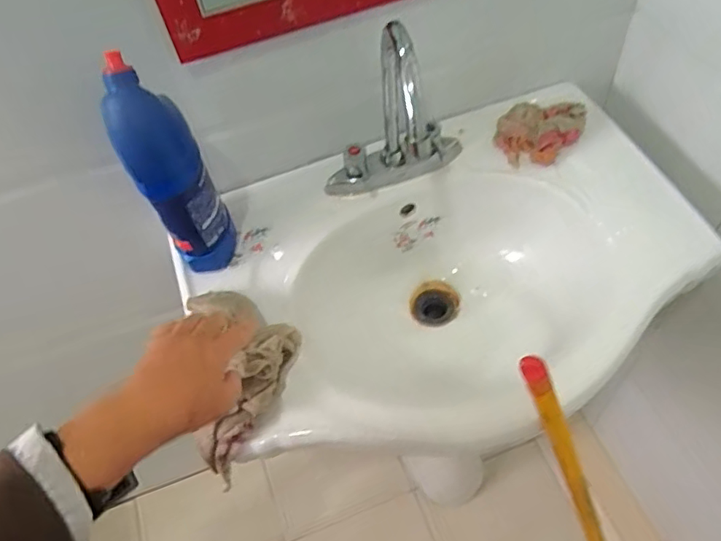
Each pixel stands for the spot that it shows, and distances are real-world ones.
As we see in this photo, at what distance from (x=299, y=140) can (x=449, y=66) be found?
223mm

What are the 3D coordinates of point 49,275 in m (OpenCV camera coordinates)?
(-0.439, 0.008, 0.822)

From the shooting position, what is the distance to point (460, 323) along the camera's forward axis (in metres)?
0.807

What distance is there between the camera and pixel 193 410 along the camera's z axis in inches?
17.69

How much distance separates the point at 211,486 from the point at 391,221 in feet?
2.952

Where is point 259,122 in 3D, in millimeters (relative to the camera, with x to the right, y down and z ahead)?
(-120, -175, 684)

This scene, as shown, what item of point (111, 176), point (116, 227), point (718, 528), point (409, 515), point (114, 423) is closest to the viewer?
point (114, 423)

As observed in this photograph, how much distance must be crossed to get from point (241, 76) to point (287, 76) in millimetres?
51

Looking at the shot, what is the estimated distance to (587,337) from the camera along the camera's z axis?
2.028 ft

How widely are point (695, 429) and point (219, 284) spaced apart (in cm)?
97.8

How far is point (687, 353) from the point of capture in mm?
1104

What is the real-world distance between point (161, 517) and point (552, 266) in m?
1.064

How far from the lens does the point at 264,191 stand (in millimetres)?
777

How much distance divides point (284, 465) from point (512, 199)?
89.0 cm

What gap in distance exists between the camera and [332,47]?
653 mm

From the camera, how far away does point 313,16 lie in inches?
24.40

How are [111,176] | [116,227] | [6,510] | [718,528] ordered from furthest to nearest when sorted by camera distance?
[718,528], [116,227], [111,176], [6,510]

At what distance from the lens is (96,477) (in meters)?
0.399

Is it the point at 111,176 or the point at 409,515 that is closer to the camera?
the point at 111,176

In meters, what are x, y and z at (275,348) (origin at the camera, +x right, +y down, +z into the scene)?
(-0.089, 0.081, 0.601)

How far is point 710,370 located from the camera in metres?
1.086

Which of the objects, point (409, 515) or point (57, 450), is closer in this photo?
point (57, 450)

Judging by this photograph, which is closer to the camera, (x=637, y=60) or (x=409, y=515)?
(x=637, y=60)
